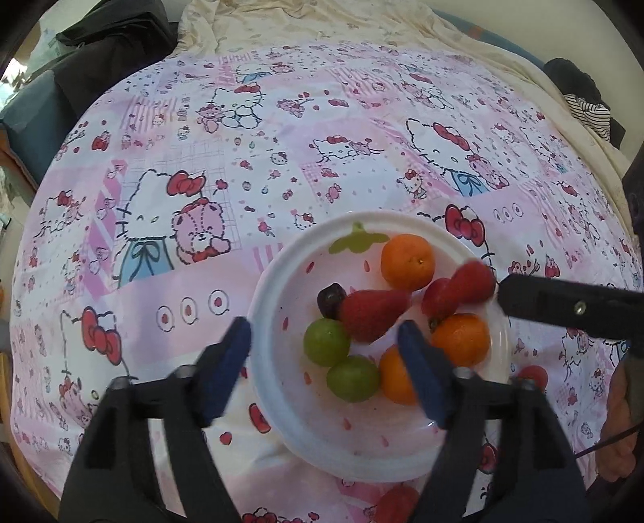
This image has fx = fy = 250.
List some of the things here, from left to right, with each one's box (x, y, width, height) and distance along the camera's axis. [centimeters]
white plate: [249, 211, 261, 271], 13.1 cm
green lime: [303, 318, 48, 49], 14.0 cm
dark purple fruit: [317, 283, 30, 36], 16.1 cm
green lime: [326, 355, 54, 48], 13.2 cm
red strawberry: [339, 290, 72, 53], 12.3 cm
orange fruit: [379, 344, 38, 61], 12.6 cm
orange fruit: [381, 234, 54, 58], 16.6 cm
red strawberry: [421, 278, 38, 49], 16.7 cm
orange fruit: [431, 313, 59, 54], 13.9 cm
red strawberry: [447, 259, 49, 45], 14.1 cm

